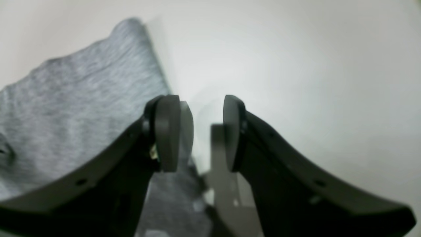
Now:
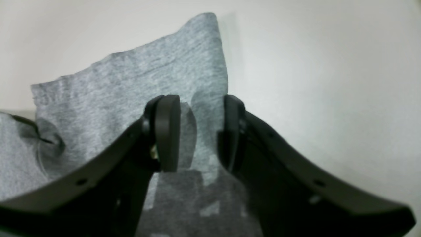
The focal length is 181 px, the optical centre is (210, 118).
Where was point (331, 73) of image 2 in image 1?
[252, 68]
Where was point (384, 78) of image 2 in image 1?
[296, 71]
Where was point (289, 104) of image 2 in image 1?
[217, 99]
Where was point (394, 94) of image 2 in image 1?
[305, 85]
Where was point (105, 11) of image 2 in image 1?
[42, 17]
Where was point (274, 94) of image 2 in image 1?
[204, 90]
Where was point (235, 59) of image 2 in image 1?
[167, 59]
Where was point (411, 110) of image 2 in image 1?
[320, 98]
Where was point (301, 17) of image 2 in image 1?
[224, 18]
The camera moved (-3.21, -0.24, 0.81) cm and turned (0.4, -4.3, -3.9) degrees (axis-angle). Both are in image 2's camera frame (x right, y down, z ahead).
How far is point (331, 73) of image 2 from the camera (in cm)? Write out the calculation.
In image 1: (252, 68)
Lens distortion: small
Corrected for the turn = (252, 68) rotated by (-0.4, 4.3, 3.9) degrees = (270, 72)
Disparity in x = 270 − 331 = -61 px
Pixels from centre = 270 − 210 = 60 px
Depth = (focal length × move right − pixels from centre × move ahead) ÷ disparity = (181 × (-3.21) − 60 × 0.81) ÷ (-61) = (-581.01 − 48.6) ÷ (-61) = -629.61 ÷ (-61) = 10.3 cm
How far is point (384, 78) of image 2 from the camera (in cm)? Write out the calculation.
In image 1: (296, 71)
Lens distortion: small
Corrected for the turn = (296, 71) rotated by (-0.4, 4.3, 3.9) degrees = (316, 77)
Disparity in x = 316 − 384 = -68 px
Pixels from centre = 316 − 210 = 106 px
Depth = (focal length × move right − pixels from centre × move ahead) ÷ disparity = (181 × (-3.21) − 106 × 0.81) ÷ (-68) = (-581.01 − 85.86) ÷ (-68) = -666.87 ÷ (-68) = 9.8 cm
